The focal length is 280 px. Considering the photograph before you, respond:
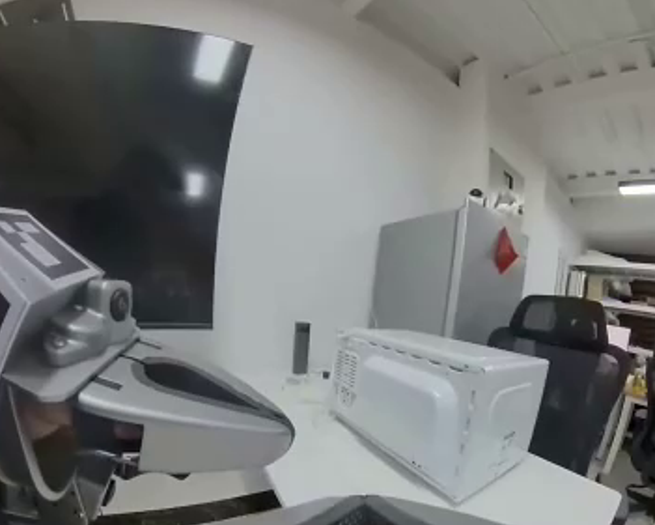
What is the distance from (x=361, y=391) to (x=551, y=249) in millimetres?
3050

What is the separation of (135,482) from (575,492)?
1.532 meters

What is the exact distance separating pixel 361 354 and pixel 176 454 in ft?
1.826

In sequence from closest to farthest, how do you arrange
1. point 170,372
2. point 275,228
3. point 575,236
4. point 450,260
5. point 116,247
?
point 170,372, point 116,247, point 450,260, point 275,228, point 575,236

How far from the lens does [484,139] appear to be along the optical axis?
1.611 meters

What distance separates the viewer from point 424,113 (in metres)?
1.679

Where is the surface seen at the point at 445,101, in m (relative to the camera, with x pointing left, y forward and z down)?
(-0.741, 1.781, -1.119)

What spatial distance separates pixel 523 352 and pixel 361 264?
84.3 centimetres

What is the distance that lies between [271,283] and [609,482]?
2.740 metres

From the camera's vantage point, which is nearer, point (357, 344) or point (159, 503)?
point (357, 344)

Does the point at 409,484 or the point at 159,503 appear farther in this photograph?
the point at 159,503

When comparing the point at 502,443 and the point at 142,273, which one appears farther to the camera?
the point at 142,273

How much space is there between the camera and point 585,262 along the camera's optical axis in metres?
2.509

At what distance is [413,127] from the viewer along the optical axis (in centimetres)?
162.2

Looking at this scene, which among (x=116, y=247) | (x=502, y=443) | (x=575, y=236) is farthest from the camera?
(x=575, y=236)

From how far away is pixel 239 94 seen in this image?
656 millimetres

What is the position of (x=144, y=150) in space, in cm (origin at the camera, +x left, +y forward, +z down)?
(38.4, 56.7, -25.3)

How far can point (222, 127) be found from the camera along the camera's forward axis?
2.096 ft

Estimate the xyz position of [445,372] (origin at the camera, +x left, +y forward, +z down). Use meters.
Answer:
(-0.194, 0.410, 0.175)

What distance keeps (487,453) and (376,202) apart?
1277 mm

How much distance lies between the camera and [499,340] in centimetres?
93.0

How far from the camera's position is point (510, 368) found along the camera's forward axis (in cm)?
38.4

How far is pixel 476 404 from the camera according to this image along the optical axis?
1.137 ft
